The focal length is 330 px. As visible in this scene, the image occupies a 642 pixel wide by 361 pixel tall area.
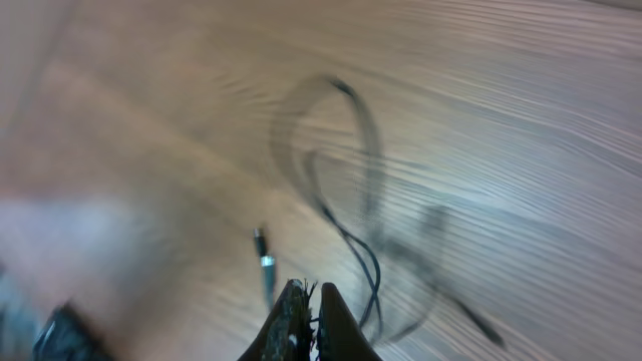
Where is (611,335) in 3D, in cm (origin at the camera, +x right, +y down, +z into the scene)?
(28.9, 15.4, 31.8)

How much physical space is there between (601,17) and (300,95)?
0.38 metres

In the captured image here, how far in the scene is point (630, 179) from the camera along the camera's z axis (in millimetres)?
334

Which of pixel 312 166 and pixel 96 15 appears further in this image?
pixel 96 15

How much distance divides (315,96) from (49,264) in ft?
1.97

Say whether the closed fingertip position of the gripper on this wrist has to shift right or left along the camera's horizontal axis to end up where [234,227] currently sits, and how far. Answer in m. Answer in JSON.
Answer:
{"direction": "left", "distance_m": 0.125}

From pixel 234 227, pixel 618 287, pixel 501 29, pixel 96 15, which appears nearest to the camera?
pixel 618 287

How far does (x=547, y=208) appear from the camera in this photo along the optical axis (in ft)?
1.16

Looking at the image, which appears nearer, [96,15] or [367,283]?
[367,283]

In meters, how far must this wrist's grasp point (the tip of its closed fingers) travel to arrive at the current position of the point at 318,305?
0.35

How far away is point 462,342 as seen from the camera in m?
0.36

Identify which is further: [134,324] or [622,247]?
[134,324]

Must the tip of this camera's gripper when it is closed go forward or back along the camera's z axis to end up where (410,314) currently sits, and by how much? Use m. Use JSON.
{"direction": "forward", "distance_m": 0.289}

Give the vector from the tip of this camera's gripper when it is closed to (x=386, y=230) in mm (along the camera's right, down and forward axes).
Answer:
(87, 30, 316)

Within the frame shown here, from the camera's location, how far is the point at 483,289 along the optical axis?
0.36 metres

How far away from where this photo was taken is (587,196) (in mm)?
344

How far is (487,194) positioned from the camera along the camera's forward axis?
0.38 m

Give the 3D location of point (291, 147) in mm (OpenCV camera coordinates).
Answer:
(-39, -45, 477)

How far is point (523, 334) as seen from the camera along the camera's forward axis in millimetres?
342

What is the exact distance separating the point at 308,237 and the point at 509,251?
241mm

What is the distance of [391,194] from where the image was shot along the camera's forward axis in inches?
16.38

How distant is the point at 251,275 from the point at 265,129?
0.709ft

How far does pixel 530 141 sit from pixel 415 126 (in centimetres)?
13.0

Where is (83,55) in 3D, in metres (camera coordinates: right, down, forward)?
(-0.502, -0.265, 0.690)

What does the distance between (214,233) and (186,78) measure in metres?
0.28

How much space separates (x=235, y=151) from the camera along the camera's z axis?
1.675 feet

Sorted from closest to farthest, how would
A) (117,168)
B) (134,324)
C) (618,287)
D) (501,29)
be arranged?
1. (618,287)
2. (501,29)
3. (134,324)
4. (117,168)
